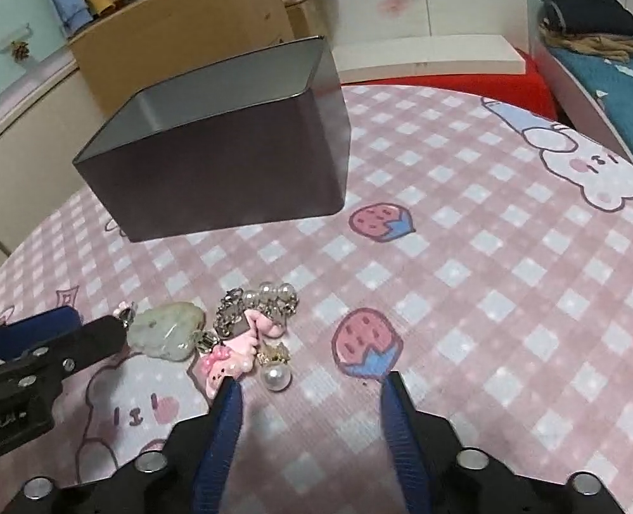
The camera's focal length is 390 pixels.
Report the depth value at point (x=592, y=188). [cm] 17.3 cm.
Compare point (x=429, y=150) with point (x=376, y=109): which one is closer to the camera? Point (x=429, y=150).
Okay, point (x=288, y=129) versus point (x=410, y=21): which one's closer to the camera? Point (x=288, y=129).
What's the depth to point (x=569, y=256), in cm? 15.0 cm.
If I drew a straight line from point (x=376, y=109) to point (x=288, y=129), how long would it be, in cm? 12.9 cm.
Tell me how far into the scene point (x=57, y=347) sits, measured from the camera. [cm] 13.3 cm.
Taking depth into account, what's the distance between point (x=569, y=256) and point (x=592, y=188), in cm? 5.7 cm.
Based on this photo, what's the distance between point (x=429, y=150) and point (x=57, y=347), in cm? 22.1 cm.
